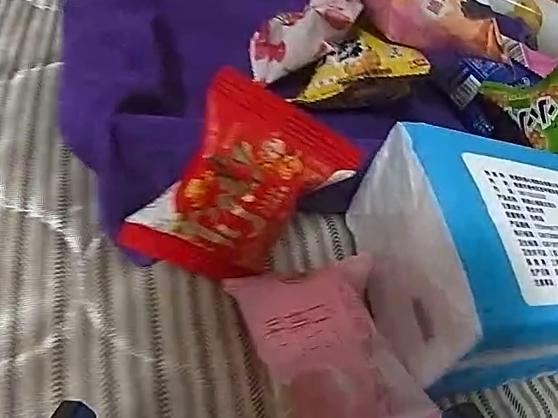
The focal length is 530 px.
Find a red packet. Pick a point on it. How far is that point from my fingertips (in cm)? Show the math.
Where the fingertips would meet: at (266, 407), depth ≈ 13.1 cm
Red packet: at (244, 190), depth ≈ 16.2 cm
Ahead = object depth - fingertip depth = 16.2 - 13.1 = 3.1 cm
Right of the fingertips ≈ -0.7 cm
Down from the fingertips ≈ -5.9 cm
Total distance = sqrt(ahead^2 + right^2 + down^2) = sqrt(3.1^2 + (-0.7)^2 + (-5.9)^2) = 6.7 cm
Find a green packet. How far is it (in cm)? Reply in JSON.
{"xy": [544, 109], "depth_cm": 23.9}
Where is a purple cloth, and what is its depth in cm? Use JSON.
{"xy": [141, 27], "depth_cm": 20.7}
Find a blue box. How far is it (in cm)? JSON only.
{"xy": [527, 241], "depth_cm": 16.6}
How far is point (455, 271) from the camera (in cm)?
15.5
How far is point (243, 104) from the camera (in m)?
0.156
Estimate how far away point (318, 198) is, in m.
0.213
